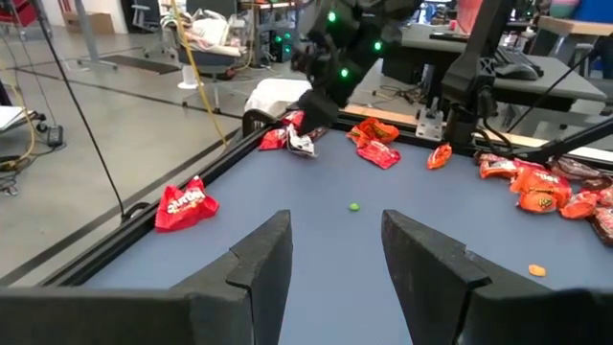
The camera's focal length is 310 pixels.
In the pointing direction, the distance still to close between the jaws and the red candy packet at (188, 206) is 26.0 centimeters.
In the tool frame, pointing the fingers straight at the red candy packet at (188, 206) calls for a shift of 16.5 centimeters left and 11.6 centimeters down.
